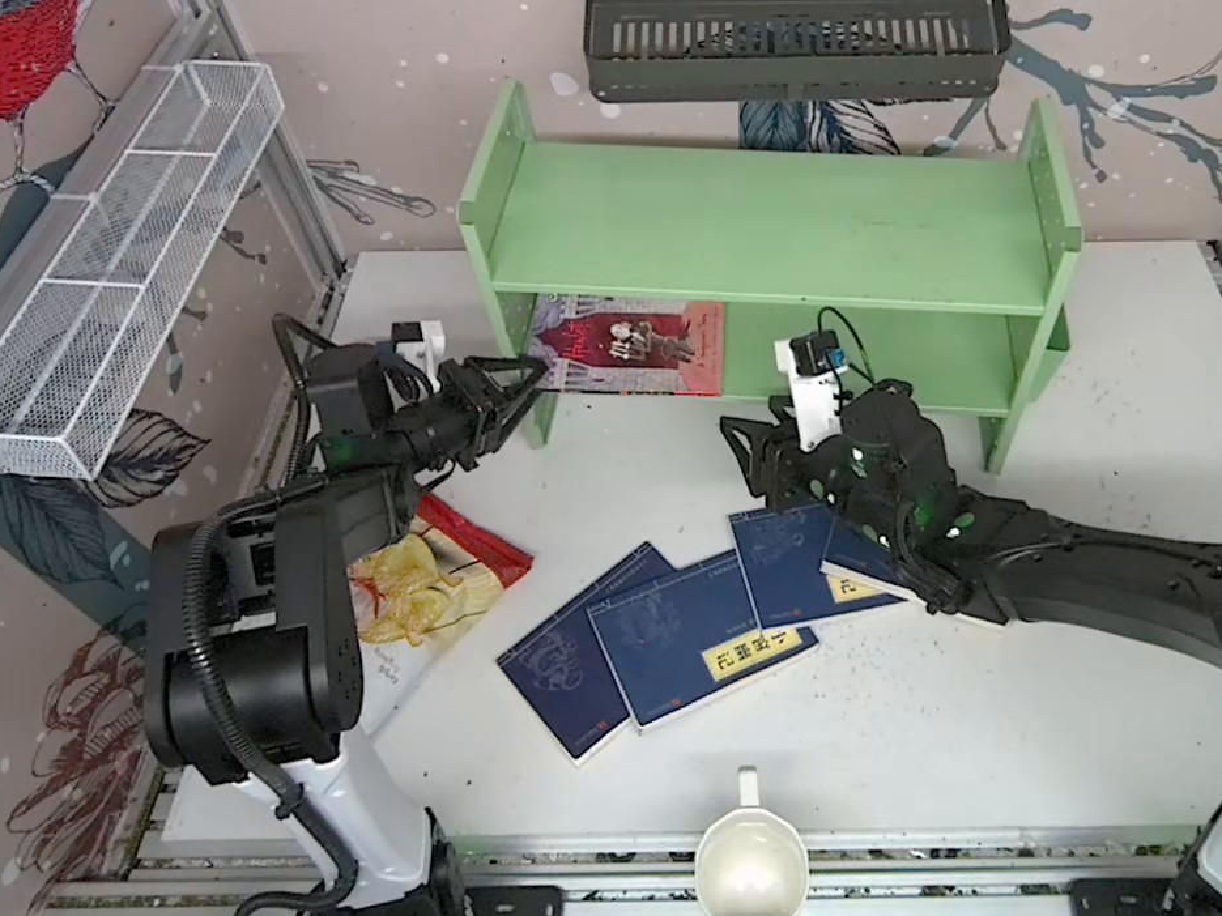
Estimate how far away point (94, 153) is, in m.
0.819
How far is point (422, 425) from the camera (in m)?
0.820
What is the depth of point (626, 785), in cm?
83.7
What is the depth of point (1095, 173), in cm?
118.7
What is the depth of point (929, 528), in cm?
67.0
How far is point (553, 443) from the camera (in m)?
1.050
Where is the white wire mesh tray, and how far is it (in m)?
(79, 337), 0.744 m
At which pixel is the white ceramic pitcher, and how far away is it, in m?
(752, 864), 0.766 m
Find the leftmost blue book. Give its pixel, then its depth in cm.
(561, 669), 87.6 cm
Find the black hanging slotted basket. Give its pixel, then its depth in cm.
(656, 28), 95.3 cm
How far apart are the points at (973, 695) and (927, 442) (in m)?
0.361
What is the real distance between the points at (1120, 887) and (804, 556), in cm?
37.3
